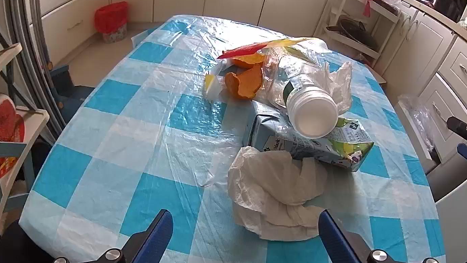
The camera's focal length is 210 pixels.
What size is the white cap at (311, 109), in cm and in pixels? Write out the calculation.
Physical size: about 4.3 cm
Edges: (306, 86), (319, 138)
Apparent size = sqrt((319 - 306)^2 + (138 - 86)^2) = 54 px
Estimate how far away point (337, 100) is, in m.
0.176
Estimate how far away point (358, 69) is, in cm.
40.8
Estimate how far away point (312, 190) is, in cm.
17.5
